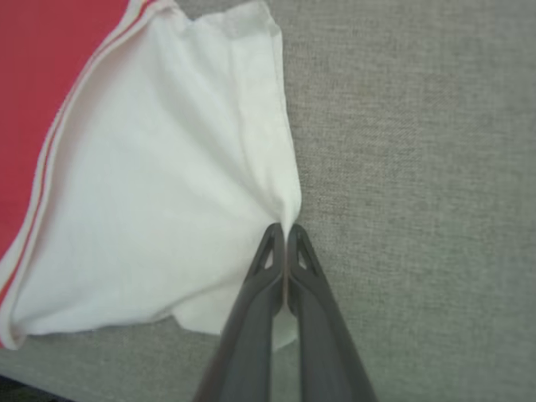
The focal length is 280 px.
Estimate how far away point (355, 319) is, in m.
0.106
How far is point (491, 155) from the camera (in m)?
0.106
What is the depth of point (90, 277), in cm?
11.9
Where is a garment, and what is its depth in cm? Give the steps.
Location: (156, 188)
Edges: (90, 51), (110, 324)
Apparent span = √((110 - 90)² + (324 - 51)²) = 274 px
True span ≈ 12.2 cm
Depth = focal length × true span / apparent span = 280 × 12.2 / 274 = 12.5 cm
